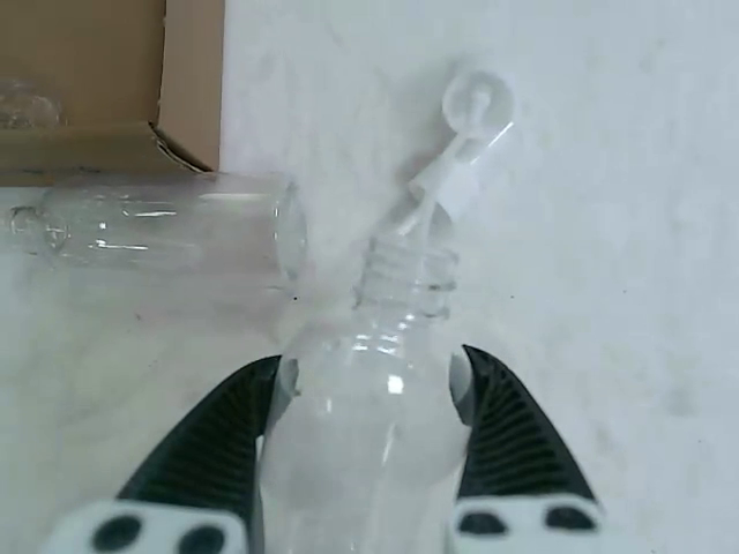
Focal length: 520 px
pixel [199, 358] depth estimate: 8.2in
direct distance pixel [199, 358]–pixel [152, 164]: 3.0in
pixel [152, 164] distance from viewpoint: 7.4in
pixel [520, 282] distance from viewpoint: 7.8in
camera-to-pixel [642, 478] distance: 7.4in
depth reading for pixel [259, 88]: 8.4in
